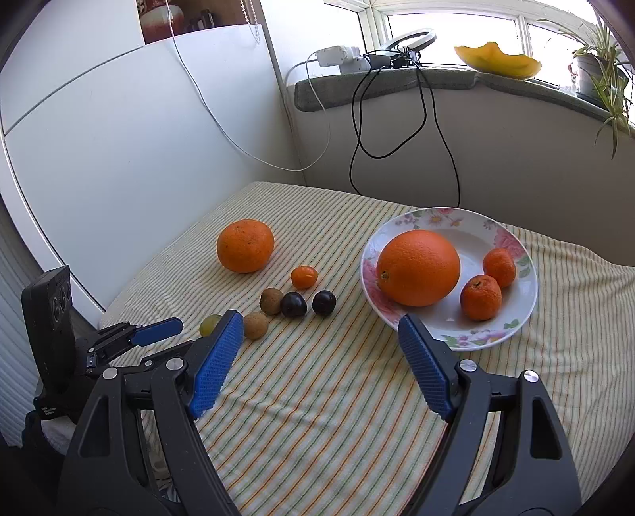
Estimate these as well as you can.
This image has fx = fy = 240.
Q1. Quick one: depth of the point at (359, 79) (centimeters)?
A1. 40.9cm.

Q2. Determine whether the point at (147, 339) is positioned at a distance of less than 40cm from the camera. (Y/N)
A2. Y.

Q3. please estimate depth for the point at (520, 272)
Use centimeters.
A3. 17.7cm.

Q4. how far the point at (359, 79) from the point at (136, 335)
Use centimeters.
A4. 55.8cm.

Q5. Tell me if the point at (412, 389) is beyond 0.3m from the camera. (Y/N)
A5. N.

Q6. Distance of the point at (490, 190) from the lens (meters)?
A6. 0.399m.

